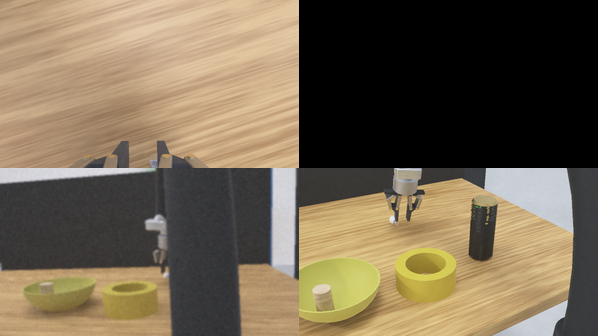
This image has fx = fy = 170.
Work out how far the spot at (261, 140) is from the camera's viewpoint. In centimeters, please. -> 18.2 cm.
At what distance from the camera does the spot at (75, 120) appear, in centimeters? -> 16.3 cm.
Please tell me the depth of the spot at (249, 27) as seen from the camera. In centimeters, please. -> 16.2 cm.
